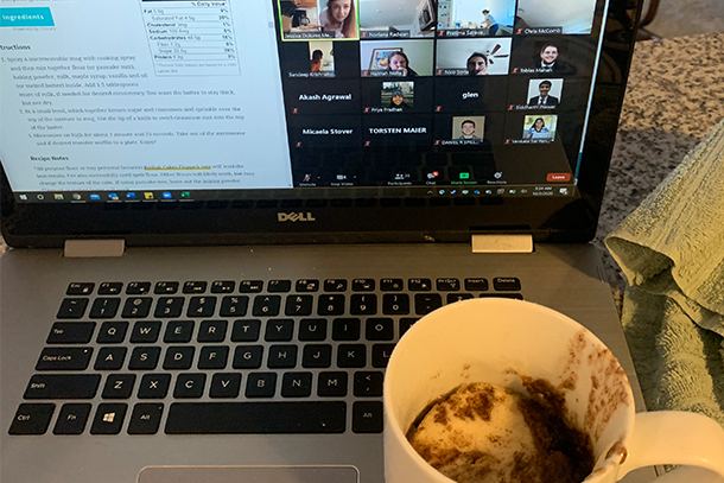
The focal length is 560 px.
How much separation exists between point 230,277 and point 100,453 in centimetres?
16

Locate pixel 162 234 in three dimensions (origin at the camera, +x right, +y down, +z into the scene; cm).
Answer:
(-18, -1, 50)

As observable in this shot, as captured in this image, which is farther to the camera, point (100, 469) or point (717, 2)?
point (717, 2)

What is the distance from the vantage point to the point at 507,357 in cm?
30

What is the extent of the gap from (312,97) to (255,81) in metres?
0.04

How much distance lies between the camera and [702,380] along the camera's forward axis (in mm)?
377

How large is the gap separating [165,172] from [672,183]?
39 centimetres

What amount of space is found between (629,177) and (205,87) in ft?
1.41

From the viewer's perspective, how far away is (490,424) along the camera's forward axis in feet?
0.95

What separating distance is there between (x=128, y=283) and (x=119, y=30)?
20 cm

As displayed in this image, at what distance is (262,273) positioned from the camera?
0.48 m

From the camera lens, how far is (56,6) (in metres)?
0.39

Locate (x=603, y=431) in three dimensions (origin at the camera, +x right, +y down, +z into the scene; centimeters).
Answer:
(11, 9, 26)

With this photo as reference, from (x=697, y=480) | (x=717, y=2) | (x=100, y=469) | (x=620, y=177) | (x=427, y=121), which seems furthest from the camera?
(x=717, y=2)

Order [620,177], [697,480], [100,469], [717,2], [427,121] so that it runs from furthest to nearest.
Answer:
[717,2] → [620,177] → [427,121] → [100,469] → [697,480]

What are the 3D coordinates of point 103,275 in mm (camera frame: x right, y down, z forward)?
(-221, 29, 481)

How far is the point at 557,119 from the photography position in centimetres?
43

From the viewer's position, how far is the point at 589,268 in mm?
466

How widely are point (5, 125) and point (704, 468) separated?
51 cm

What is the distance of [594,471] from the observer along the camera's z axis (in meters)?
0.22

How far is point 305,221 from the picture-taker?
0.49 m

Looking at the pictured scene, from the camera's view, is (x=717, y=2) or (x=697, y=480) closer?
(x=697, y=480)
